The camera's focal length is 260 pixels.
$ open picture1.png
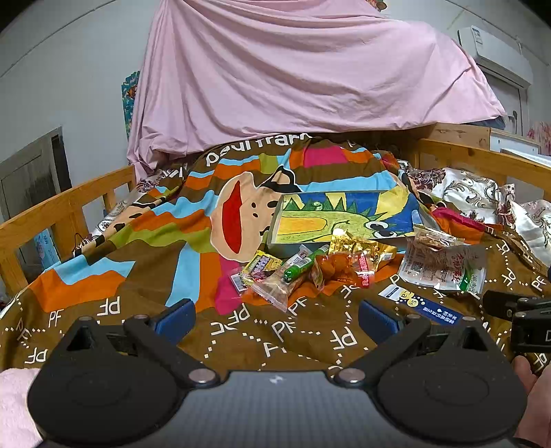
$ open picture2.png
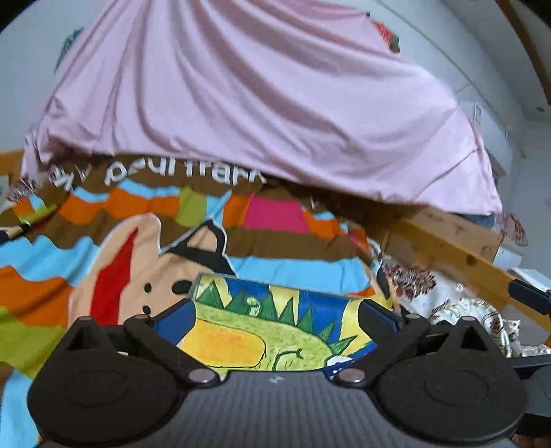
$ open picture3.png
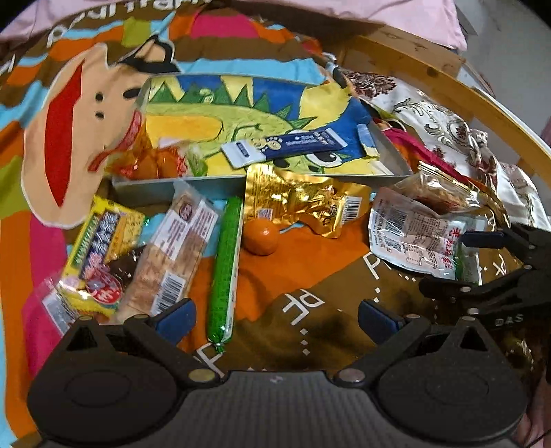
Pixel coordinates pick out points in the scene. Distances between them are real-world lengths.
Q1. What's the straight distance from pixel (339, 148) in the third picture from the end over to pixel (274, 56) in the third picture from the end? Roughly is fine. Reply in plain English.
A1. Around 18 in, point to point.

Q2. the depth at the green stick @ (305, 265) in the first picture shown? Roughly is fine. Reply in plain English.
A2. That's 15 in.

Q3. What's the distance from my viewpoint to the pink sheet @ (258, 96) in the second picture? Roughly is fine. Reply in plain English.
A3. The camera is 24 in from the pink sheet @ (258, 96) in the second picture.

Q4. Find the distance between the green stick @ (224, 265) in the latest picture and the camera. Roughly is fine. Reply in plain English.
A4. Maybe 7 in.

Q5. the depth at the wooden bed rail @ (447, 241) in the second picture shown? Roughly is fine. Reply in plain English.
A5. I'd estimate 22 in.

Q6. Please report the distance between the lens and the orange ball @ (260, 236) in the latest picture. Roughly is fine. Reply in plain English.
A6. Close to 8 in.

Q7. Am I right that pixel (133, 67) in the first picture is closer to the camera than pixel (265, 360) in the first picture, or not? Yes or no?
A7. no

